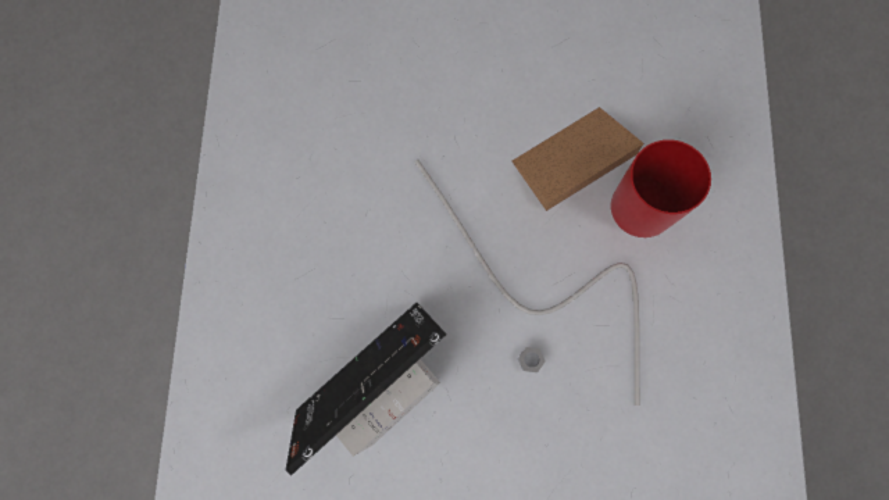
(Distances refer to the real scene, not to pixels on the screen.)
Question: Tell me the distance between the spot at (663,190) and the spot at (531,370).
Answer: 10 inches.

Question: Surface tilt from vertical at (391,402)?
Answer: 90 deg.

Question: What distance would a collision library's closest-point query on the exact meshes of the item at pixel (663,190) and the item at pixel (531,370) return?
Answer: 7 inches.

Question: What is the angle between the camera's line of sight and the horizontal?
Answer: 77 deg.

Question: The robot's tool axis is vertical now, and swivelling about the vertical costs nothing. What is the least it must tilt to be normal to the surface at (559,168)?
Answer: 25 deg.

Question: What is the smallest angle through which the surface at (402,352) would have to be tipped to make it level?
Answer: 67 deg.

